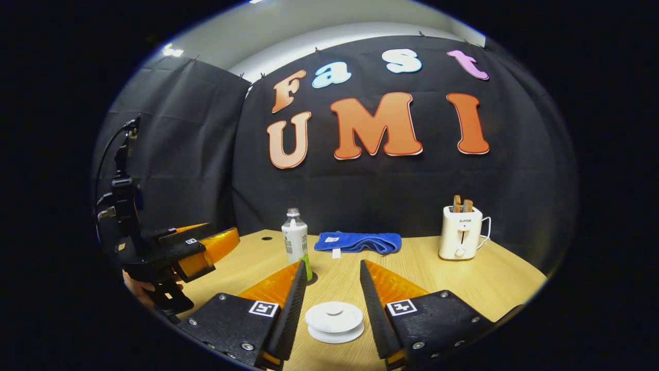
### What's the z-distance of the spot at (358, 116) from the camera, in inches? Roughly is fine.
26 inches or so.

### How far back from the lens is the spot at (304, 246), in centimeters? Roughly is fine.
Estimated at 35 centimeters.

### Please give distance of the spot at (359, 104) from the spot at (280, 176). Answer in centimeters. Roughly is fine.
About 57 centimeters apart.

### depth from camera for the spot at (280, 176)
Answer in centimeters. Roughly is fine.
84 centimeters, roughly.

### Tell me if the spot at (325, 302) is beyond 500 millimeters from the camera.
no

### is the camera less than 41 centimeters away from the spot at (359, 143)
no

